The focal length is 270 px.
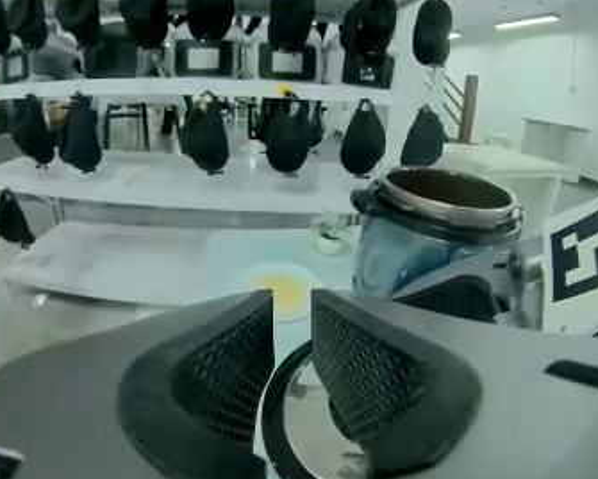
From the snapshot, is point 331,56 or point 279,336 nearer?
point 279,336

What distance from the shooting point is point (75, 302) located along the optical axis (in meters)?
1.136

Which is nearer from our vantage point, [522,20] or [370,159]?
[370,159]

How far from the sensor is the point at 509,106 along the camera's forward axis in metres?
3.378

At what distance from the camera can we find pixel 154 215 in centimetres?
155.0

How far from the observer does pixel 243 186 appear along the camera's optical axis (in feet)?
3.359

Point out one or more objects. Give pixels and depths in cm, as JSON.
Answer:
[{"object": "pot", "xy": [434, 235], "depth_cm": 32.3}]

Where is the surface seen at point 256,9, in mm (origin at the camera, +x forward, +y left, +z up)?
(1007, 214, 1119)

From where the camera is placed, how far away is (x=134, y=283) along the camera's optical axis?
1.148m

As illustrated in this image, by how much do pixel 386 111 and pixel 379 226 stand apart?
1.156 metres

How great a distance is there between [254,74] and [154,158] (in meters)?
0.705

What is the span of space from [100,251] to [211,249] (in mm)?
1086

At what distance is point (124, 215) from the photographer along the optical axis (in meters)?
1.525

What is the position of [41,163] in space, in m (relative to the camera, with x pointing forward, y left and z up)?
(0.741, 0.952, 0.212)

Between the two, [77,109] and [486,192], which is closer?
[486,192]

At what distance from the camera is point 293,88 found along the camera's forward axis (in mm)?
759

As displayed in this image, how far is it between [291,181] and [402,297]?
3.117ft

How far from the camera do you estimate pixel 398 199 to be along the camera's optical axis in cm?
36.3
